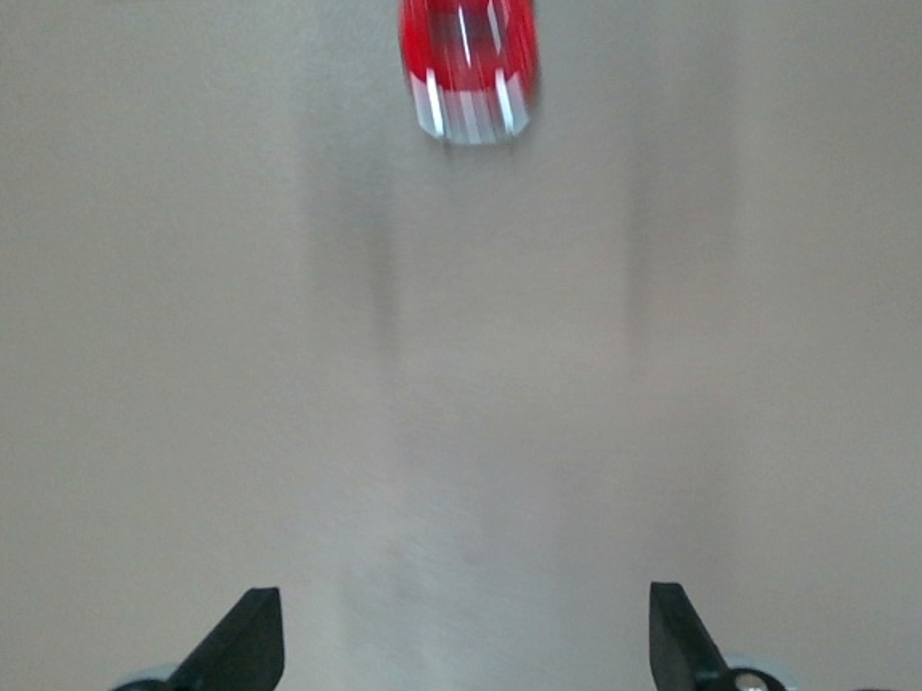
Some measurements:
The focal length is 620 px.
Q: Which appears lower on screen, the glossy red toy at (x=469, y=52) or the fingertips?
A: the fingertips
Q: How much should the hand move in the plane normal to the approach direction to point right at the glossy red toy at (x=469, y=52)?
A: 3 millimetres to the left; 162 millimetres up
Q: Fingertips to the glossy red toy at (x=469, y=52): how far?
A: about 172 millimetres
